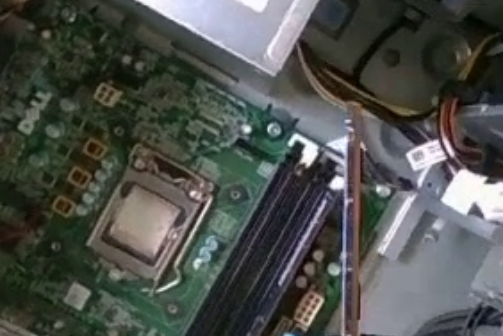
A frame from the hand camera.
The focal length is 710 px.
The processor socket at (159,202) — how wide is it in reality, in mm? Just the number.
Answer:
49
